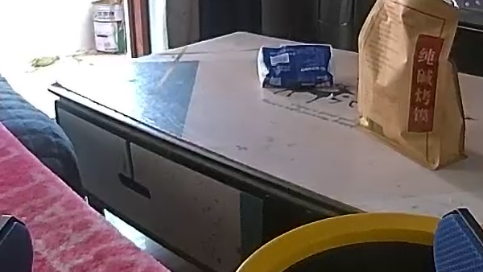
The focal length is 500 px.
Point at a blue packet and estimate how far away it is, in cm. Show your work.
Position in the image: (291, 64)
Edges: (258, 66), (330, 66)
Span in the image = 330 - 258 = 72 px
Real span ≈ 15.7 cm
Distance = focal length · real span / span in the image = 500 · 15.7 / 72 = 109.0 cm
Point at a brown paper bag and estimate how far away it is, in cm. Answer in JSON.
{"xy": [408, 82], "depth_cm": 68.9}
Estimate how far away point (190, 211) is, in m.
0.87
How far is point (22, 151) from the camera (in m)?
0.47
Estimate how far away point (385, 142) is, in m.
0.79
